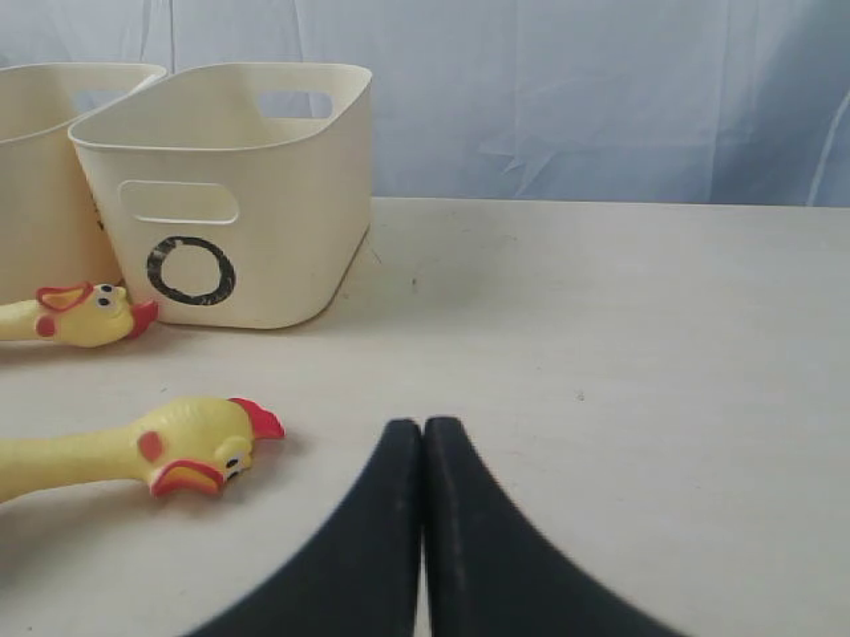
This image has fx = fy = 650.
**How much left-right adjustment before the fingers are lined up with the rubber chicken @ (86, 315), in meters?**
0.224 m to the left

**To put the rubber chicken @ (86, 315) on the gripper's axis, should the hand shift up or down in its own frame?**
down

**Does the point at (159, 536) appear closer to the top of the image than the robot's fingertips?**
no

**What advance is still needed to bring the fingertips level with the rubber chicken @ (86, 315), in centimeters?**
31.5 cm

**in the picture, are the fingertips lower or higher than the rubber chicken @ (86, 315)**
lower

